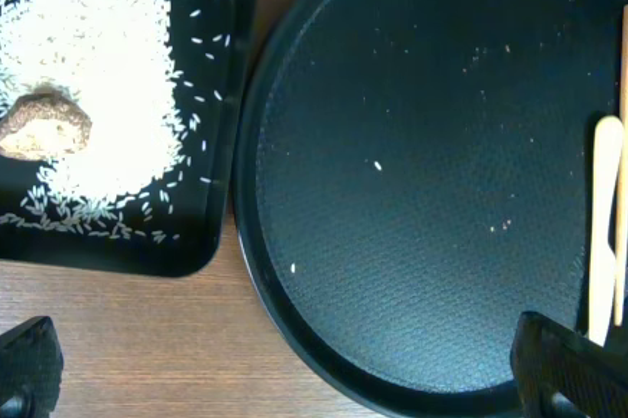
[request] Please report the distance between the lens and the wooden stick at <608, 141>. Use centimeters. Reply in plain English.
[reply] I'd say 34.5cm.
